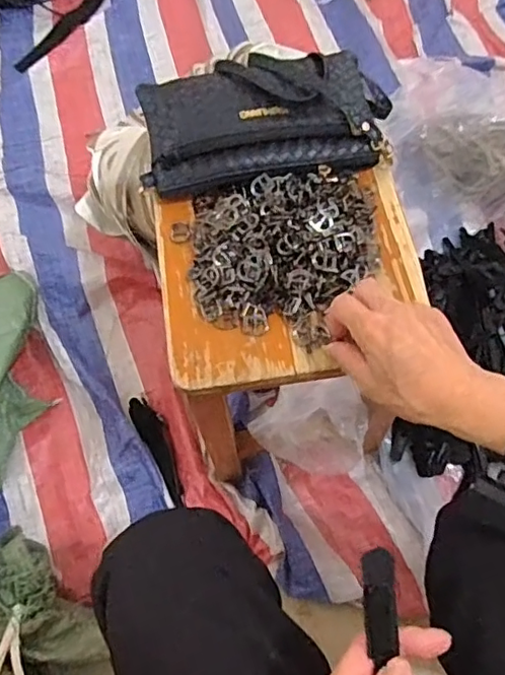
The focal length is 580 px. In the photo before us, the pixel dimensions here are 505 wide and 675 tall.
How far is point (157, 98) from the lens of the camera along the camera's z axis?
0.549m

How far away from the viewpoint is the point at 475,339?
0.811m

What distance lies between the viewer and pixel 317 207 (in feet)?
1.707

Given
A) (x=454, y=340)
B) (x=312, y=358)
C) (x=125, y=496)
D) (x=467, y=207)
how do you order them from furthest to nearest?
(x=467, y=207), (x=125, y=496), (x=312, y=358), (x=454, y=340)

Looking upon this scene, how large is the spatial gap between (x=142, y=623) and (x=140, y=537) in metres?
0.052

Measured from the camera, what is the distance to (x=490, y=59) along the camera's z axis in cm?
109.3

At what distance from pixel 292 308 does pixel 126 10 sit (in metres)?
1.034

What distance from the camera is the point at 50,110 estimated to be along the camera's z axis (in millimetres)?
1132

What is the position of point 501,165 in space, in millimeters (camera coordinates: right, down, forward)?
(388, -266, 903)

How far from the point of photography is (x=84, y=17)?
47.96 inches

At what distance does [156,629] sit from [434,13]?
50.04 inches

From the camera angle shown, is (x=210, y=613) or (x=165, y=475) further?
(x=165, y=475)

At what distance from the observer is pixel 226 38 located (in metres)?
1.155

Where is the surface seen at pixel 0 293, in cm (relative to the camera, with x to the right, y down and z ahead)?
(-36.5, -6.3, 85.5)

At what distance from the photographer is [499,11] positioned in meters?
1.214

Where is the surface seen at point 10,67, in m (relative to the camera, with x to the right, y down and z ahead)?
(-0.479, -0.534, 1.173)

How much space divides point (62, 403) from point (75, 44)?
764 millimetres

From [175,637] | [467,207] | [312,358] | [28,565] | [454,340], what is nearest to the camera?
[175,637]

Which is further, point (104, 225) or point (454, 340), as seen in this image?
point (104, 225)

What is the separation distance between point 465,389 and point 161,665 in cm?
25.8

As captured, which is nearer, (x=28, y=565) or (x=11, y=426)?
(x=28, y=565)

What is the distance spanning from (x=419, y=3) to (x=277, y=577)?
1.155m

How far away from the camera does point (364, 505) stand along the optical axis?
30.85 inches
